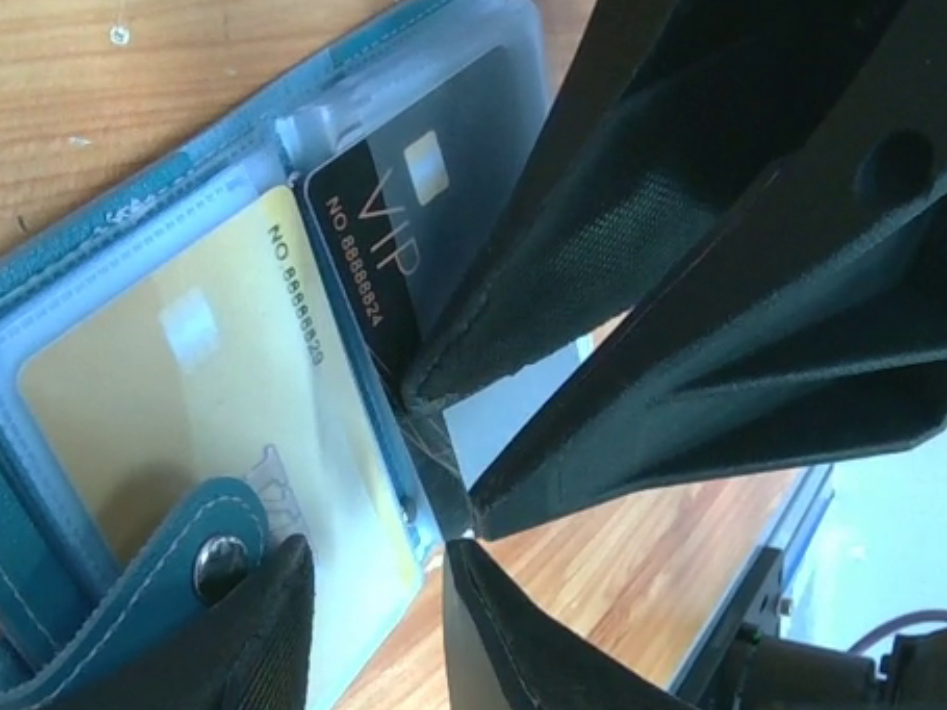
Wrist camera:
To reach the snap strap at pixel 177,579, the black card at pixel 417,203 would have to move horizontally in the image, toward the left.
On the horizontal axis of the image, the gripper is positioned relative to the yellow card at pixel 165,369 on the right.
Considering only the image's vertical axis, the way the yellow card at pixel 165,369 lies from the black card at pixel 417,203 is down.
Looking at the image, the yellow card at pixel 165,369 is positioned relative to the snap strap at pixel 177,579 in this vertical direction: up.
